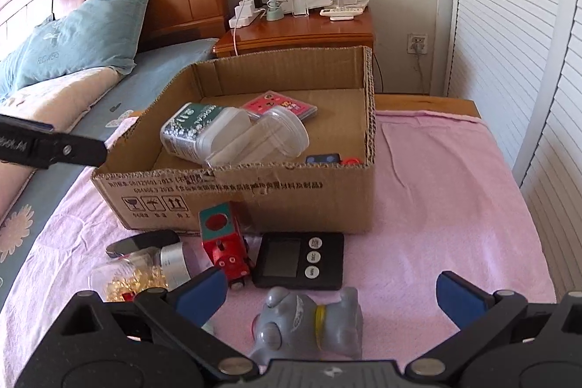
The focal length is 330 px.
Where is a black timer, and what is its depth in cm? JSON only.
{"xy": [299, 259], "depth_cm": 25.2}
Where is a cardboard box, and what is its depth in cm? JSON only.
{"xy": [256, 197], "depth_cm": 24.3}
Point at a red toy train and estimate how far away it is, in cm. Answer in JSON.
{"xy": [221, 241], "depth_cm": 22.2}
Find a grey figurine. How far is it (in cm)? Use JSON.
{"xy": [309, 326], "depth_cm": 18.5}
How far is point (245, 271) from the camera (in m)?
0.23
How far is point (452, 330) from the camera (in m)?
0.21
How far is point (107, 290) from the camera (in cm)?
22.0
